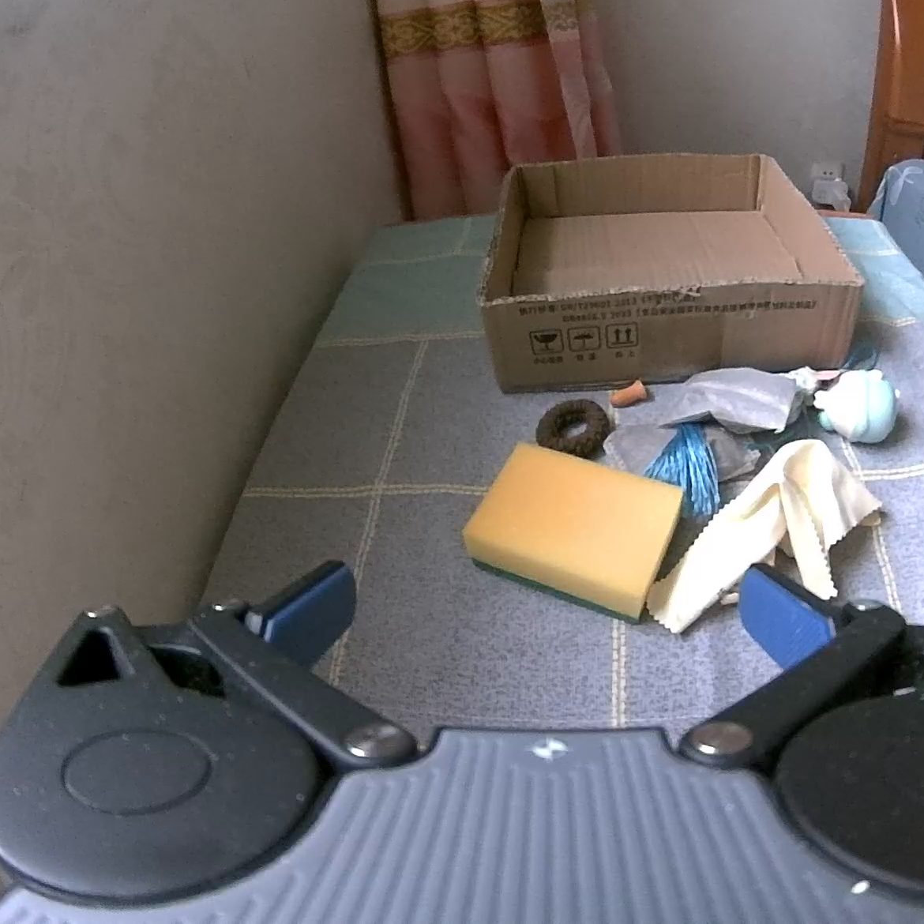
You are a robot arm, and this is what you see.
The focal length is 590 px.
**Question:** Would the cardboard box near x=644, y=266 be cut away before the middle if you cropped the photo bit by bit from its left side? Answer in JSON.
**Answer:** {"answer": "no"}

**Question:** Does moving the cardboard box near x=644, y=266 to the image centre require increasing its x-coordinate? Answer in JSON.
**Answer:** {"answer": "no"}

